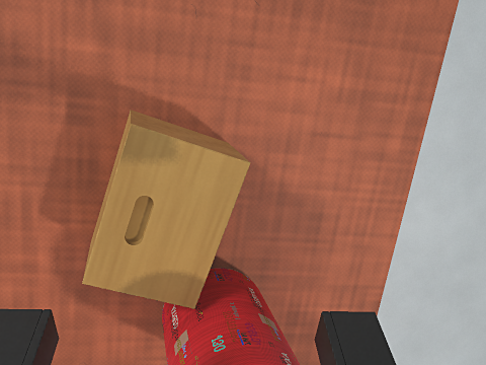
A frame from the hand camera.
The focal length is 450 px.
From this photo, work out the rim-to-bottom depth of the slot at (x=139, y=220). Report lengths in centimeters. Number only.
0.4
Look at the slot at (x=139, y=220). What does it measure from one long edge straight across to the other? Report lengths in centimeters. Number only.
0.9
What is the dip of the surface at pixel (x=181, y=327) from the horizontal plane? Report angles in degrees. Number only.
90
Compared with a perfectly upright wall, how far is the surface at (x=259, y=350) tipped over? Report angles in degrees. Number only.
0
